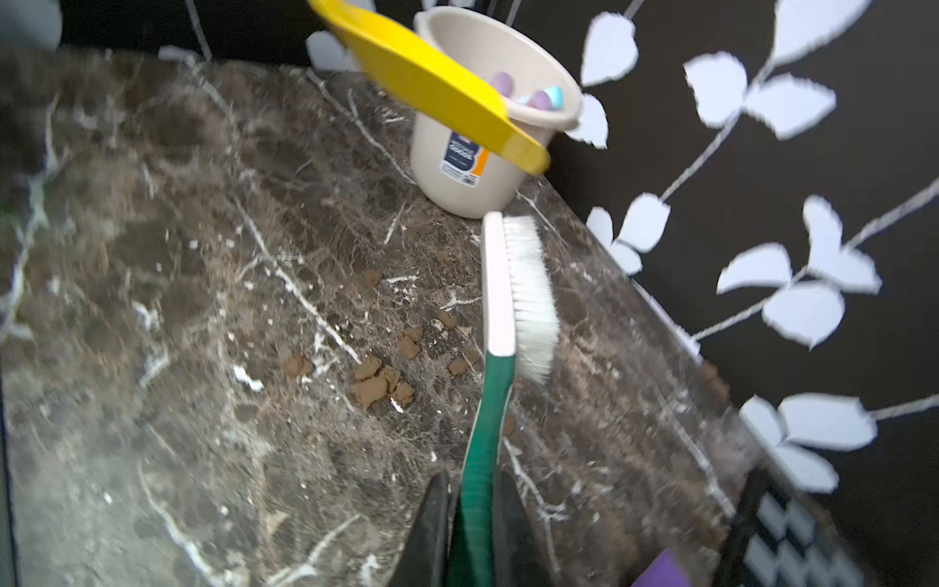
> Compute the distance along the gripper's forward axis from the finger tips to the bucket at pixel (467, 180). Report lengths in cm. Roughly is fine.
39 cm
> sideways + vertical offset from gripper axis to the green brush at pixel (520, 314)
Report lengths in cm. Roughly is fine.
2 cm to the right / 3 cm up
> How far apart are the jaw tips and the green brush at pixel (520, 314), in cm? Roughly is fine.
6 cm
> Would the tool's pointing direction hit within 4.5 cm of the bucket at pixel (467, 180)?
Yes
